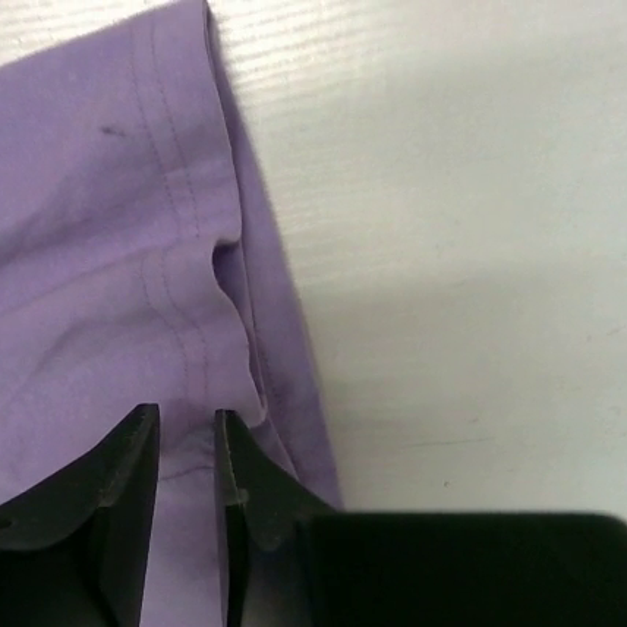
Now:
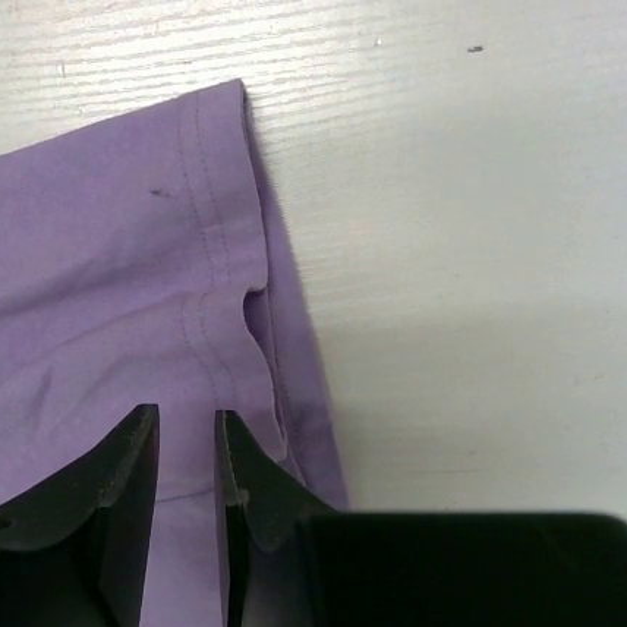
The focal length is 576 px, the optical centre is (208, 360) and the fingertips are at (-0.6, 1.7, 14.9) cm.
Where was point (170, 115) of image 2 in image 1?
[122, 38]
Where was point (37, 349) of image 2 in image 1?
out of view
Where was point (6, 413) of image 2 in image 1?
out of view
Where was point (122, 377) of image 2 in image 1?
[78, 345]
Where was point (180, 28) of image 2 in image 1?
out of view
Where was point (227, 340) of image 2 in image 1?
[196, 299]
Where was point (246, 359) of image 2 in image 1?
[219, 320]
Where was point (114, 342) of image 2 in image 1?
[67, 306]
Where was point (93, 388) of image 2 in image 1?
[45, 360]
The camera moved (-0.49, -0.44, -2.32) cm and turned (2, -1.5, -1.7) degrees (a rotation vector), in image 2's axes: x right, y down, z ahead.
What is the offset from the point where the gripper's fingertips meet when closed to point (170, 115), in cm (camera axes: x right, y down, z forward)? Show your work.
Match in image 1: (122, 38)
Lens distortion: small
Without the rotation = (122, 38) rotated by (-2, 1.5, 1.7) degrees = (148, 63)
Shift in y = 63 - 115 = -52 px
Pixels from centre = 63 - 360 = -297 px
Depth = (focal length × move down - pixels from centre × move ahead) / shift = (576 × (-0.44) - (-297) × (-2.32)) / (-52) = (-253.44 - 689.04) / (-52) = -942.48 / (-52) = 18.1 cm
Right of the camera = (x - centre x) × depth / focal length = (170 - 208) × 18.1 / 576 = -1.2 cm
Down from the camera = (y - centre y) × depth / focal length = (115 - 360) × 18.1 / 576 = -7.7 cm
Offset = (right, down, depth) - fingertips = (-1.2, -7.7, 18.1) - (-0.6, 1.7, 14.9) = (-0.6, -9.4, 3.2) cm
Between the fingers? no
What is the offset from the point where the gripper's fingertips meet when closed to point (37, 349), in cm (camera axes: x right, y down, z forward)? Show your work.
Match in image 1: out of view, so can't triangulate
Estimated depth ≈ 21.0 cm
Right of the camera = (x - centre x) × depth / focal length = (37 - 208) × 21.0 / 576 = -6.2 cm
Down from the camera = (y - centre y) × depth / focal length = (349 - 360) × 21.0 / 576 = -0.4 cm
Offset = (right, down, depth) - fingertips = (-6.2, -0.4, 21.0) - (-0.6, 1.7, 14.9) = (-5.6, -2.1, 6.1) cm
Between the fingers? no
